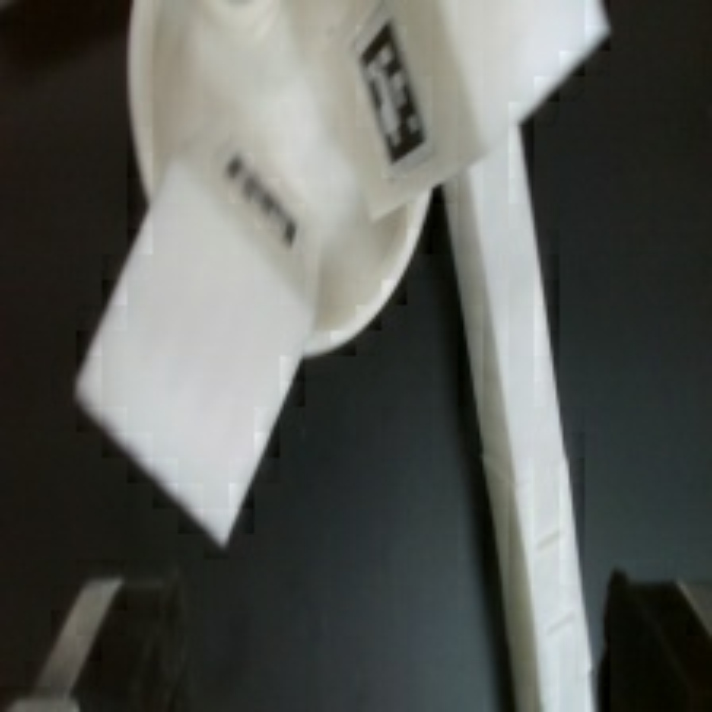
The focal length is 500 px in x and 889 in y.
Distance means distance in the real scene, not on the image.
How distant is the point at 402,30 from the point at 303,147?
0.069 meters

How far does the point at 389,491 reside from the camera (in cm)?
21.3

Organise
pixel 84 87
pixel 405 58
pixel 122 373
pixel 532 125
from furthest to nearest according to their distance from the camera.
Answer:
pixel 532 125 > pixel 84 87 > pixel 405 58 > pixel 122 373

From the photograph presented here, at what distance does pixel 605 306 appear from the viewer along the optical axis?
0.737ft

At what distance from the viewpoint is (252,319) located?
109 mm

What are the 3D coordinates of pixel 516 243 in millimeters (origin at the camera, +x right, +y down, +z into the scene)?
(56, -22, 182)

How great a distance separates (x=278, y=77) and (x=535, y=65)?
0.335 feet

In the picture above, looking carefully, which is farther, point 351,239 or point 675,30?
point 675,30

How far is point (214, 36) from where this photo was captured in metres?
0.181

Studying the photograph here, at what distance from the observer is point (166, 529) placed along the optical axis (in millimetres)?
198

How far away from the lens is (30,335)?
18.4 cm

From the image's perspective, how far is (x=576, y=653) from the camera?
197 millimetres

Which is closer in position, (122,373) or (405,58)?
(122,373)

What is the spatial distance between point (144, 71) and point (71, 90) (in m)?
0.032

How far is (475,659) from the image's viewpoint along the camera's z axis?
0.226m

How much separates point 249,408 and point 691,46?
0.222 m

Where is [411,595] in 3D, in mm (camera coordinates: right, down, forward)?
(22, 60, 218)

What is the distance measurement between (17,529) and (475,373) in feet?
0.594

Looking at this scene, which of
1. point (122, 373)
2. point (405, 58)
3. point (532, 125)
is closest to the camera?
point (122, 373)

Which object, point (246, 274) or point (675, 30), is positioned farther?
point (675, 30)

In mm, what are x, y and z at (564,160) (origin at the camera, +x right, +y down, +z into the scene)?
(87, -46, 217)

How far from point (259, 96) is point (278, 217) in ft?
0.177

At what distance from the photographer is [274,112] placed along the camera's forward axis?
0.186 m
